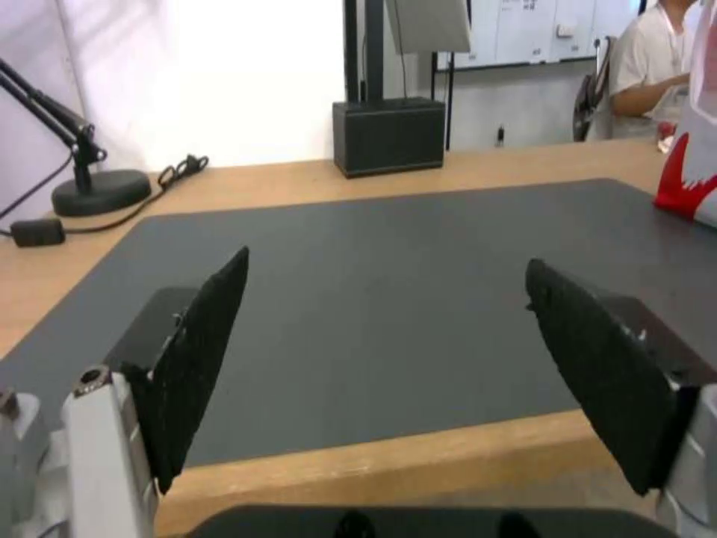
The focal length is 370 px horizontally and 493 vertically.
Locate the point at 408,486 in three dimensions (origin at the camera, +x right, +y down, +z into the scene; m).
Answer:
(0.034, 0.105, 0.235)

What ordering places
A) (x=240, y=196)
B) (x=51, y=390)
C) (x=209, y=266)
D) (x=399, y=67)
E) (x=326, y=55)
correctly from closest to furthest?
(x=51, y=390) < (x=209, y=266) < (x=240, y=196) < (x=326, y=55) < (x=399, y=67)

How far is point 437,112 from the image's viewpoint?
68.5cm

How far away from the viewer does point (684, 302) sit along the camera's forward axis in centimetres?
34.6

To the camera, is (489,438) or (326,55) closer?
(489,438)

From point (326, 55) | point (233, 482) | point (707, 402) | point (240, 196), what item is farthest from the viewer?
point (326, 55)

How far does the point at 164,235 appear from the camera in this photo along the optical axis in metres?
0.50

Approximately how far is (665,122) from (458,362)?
88.4 centimetres

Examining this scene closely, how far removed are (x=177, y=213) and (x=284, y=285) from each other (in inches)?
11.21

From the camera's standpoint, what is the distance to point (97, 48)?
722 mm

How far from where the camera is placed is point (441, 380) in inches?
11.04

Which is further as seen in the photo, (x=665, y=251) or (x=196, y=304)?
(x=665, y=251)

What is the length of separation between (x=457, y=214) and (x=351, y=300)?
0.24m

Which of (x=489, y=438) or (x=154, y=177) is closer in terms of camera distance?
(x=489, y=438)

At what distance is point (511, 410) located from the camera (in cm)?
25.6

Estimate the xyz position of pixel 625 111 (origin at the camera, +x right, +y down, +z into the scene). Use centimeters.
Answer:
(135.8, -60.7, 181.1)

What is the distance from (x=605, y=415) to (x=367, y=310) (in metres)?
0.27

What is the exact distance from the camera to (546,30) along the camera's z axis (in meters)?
2.84

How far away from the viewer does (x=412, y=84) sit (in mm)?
2919

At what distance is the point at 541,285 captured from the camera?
0.390 ft

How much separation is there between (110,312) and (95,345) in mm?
45

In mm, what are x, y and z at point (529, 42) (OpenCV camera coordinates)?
(1371, -1362, 2851)

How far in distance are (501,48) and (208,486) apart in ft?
10.55
